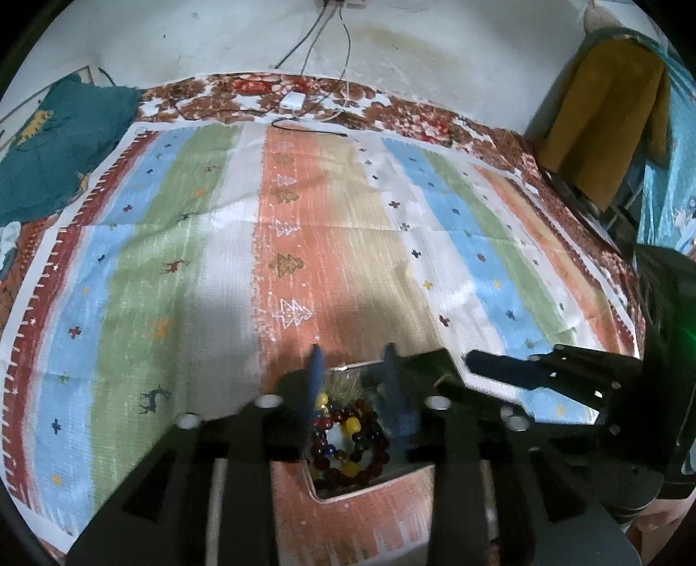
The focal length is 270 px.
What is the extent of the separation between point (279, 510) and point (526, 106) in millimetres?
1629

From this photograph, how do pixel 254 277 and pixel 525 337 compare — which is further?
pixel 525 337

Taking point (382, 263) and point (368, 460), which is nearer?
point (368, 460)

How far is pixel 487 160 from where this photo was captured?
2.853 ft

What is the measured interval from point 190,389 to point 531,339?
0.449 metres

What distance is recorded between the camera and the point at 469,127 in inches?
35.97

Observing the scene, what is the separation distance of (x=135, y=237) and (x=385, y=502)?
1.392ft

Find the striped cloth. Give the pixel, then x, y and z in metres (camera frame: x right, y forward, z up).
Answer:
(196, 270), at (-0.183, 0.275, 0.020)

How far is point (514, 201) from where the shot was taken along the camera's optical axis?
706 millimetres

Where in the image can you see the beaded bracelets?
(348,444)

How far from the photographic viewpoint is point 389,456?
206 millimetres

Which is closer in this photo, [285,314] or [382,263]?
[285,314]

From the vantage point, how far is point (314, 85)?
74.7cm

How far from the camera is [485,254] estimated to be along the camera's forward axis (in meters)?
0.447

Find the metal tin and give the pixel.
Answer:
(336, 495)

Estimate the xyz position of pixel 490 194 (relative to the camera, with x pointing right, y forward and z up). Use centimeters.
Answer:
(38.8, 65.4, 26.3)

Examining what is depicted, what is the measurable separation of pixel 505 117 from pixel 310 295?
1.347m

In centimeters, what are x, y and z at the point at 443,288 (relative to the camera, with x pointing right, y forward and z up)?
(12.8, 36.3, -0.1)

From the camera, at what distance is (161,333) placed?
0.713 feet

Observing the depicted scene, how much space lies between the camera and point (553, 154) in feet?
2.875
